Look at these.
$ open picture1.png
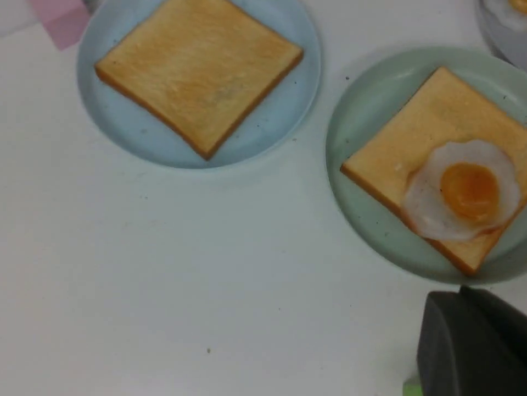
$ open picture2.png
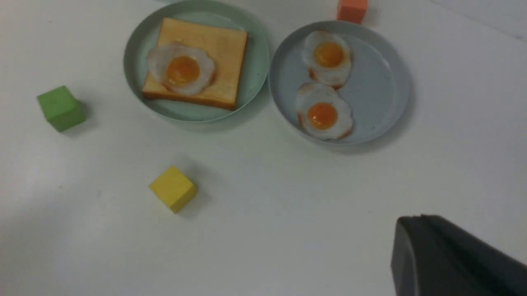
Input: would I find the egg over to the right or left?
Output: left
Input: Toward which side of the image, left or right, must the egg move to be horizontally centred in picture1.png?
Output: left
